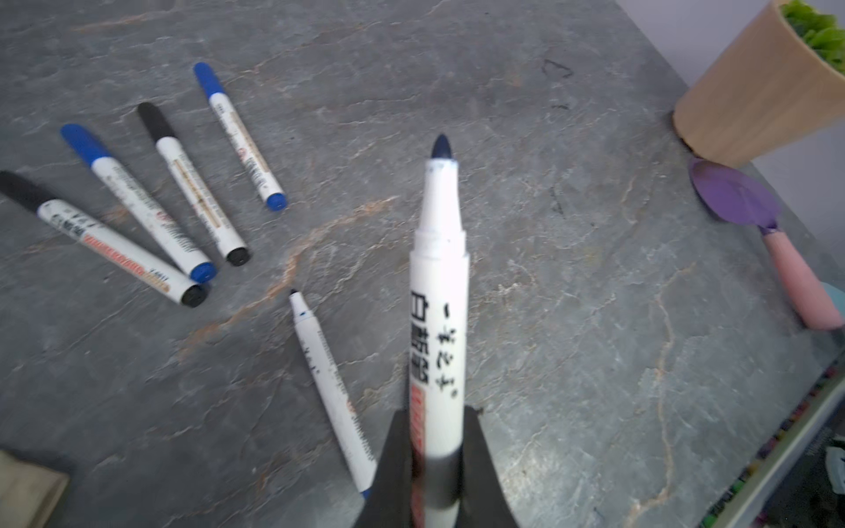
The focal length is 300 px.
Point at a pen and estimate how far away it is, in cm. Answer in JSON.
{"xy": [438, 255], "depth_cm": 6.3}
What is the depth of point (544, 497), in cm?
19.3
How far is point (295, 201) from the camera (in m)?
0.228
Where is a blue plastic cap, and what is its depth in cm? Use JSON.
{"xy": [77, 136], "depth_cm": 19.7}
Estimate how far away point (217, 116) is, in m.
0.239
